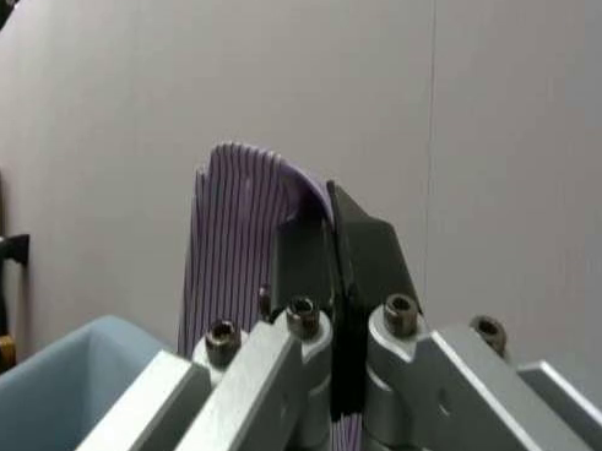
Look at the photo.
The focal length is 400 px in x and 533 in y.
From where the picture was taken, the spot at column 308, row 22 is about 81 centimetres away.
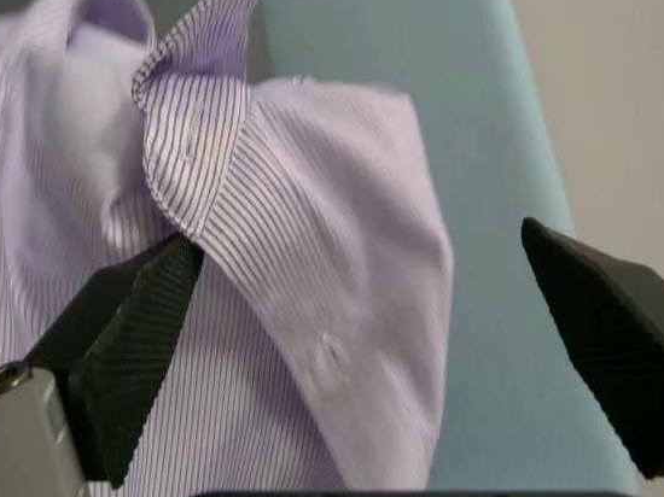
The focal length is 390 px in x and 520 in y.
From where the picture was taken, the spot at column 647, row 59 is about 56 centimetres away.
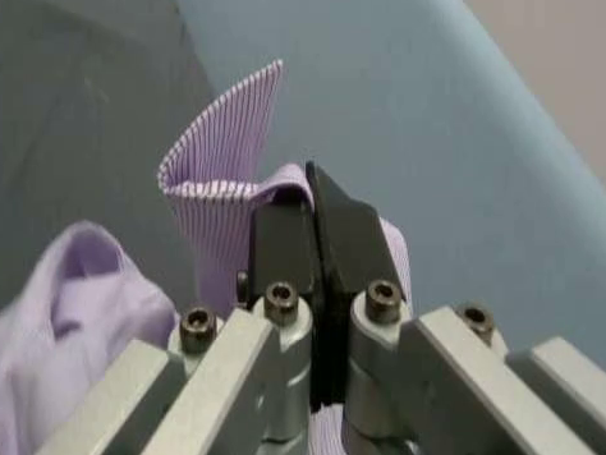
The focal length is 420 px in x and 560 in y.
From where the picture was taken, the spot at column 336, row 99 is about 62 centimetres away.
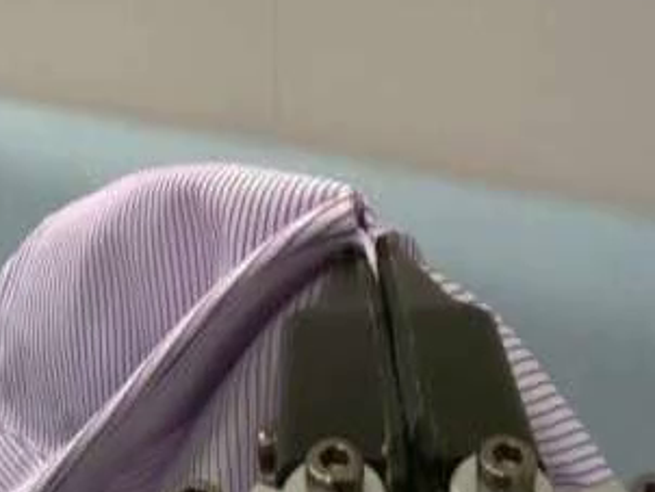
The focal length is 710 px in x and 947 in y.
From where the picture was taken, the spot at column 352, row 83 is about 67 centimetres away.
